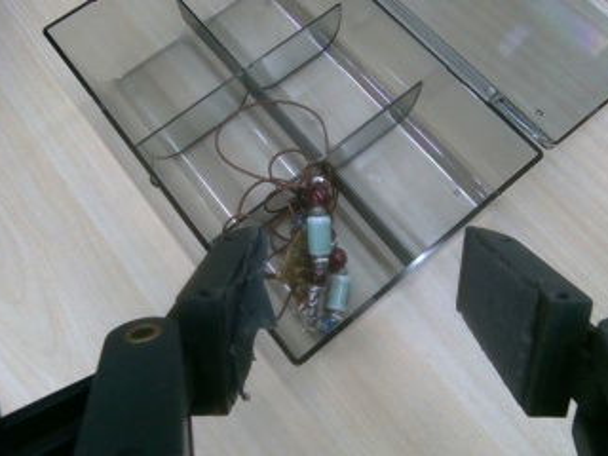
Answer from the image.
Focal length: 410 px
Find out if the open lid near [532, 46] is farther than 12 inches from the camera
no
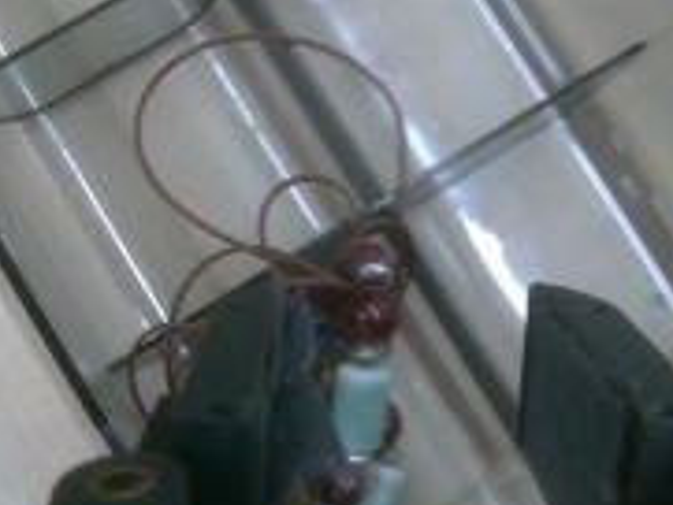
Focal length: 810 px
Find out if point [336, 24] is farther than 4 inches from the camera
yes
